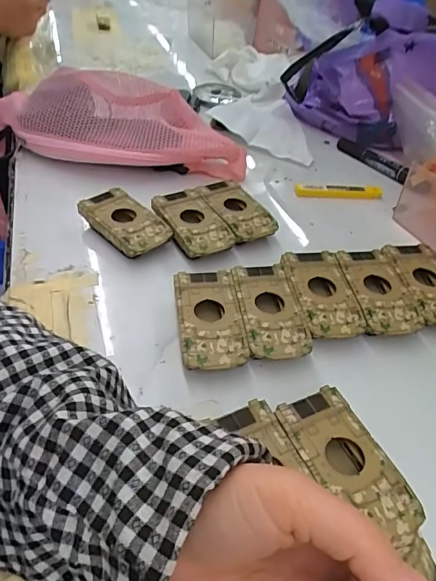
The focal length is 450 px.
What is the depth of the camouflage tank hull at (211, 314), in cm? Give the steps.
Edges: (211, 272), (211, 370)
Physical size parallel to the image plane ~ 7.9 cm
Apparent size = 370 - 272 = 98 px
Depth = focal length * physical size / apparent size = 450 * 7.9 / 98 = 36.3 cm
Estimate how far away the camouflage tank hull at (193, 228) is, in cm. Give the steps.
Edges: (173, 193), (216, 253)
Physical size parallel to the image plane ~ 7.4 cm
Apparent size = sqrt((216 - 173)**2 + (253 - 193)**2) = 74 px
Depth = focal length * physical size / apparent size = 450 * 7.4 / 74 = 45.0 cm
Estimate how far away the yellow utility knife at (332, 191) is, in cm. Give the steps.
Edges: (295, 190), (381, 193)
Physical size parallel to the image plane ~ 10.4 cm
Apparent size = sqrt((381 - 295)**2 + (193 - 190)**2) = 86 px
Depth = focal length * physical size / apparent size = 450 * 10.4 / 86 = 54.4 cm
